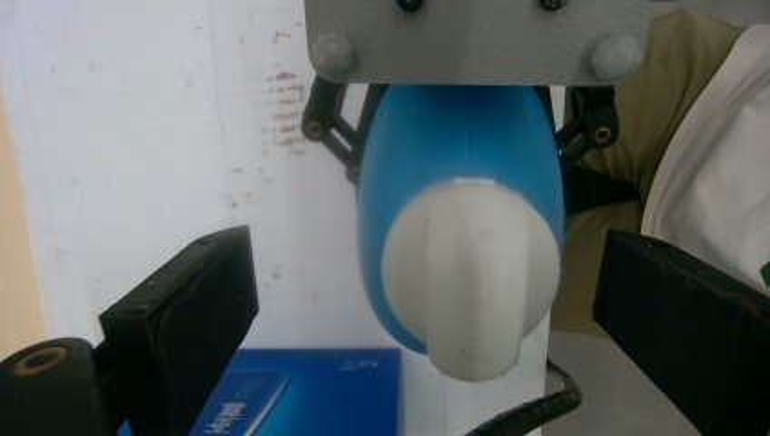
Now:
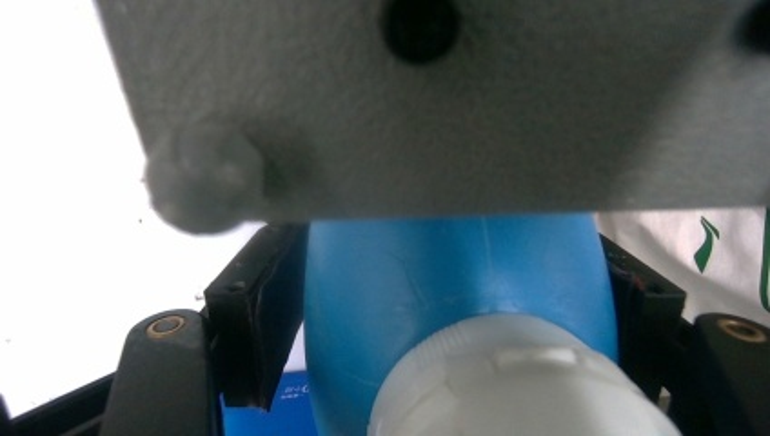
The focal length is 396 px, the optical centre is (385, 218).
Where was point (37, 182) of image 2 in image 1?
[159, 168]
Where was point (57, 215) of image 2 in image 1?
[171, 195]
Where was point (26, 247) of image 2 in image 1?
[146, 221]
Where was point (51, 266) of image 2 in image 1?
[163, 237]
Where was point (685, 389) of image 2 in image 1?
on the gripper
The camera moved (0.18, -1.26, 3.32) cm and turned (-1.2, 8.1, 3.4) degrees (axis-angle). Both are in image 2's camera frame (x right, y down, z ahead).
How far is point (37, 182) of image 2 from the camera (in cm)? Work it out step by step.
Same point in image 1: (159, 168)
Lens distortion: small
Corrected for the turn = (159, 168) rotated by (1.2, -8.1, -3.4) degrees = (74, 171)
Parallax in x = 74 - 37 = 37 px
Pixels from centre = 74 - 385 = -311 px
Depth = (focal length * move right - pixels from centre * move ahead) / parallax = (396 * 0.18 - (-311) * 3.32) / 37 = (71.28 - (-1032.52)) / 37 = 1103.8 / 37 = 29.8 cm
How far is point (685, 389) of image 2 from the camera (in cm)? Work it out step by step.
Same point in image 1: it moves with the camera, so can't triangulate
Depth: about 6.9 cm
